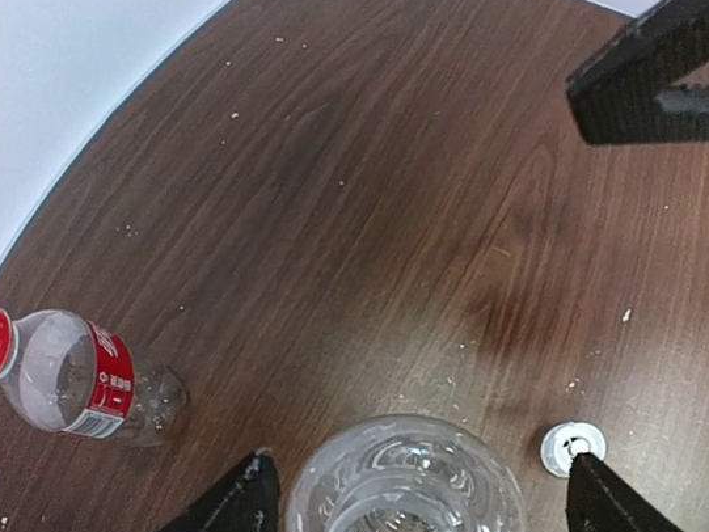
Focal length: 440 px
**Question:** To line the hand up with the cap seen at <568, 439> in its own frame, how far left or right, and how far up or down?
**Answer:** right by 81 millimeters, then down by 99 millimeters

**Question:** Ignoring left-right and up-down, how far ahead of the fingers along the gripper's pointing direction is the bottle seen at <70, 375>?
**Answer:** around 50 millimeters

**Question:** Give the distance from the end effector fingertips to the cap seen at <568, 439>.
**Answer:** around 159 millimeters

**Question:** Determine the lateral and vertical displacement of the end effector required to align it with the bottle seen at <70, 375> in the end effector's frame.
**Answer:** left by 159 millimeters, then down by 27 millimeters

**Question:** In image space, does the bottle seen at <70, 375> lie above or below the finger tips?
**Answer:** above

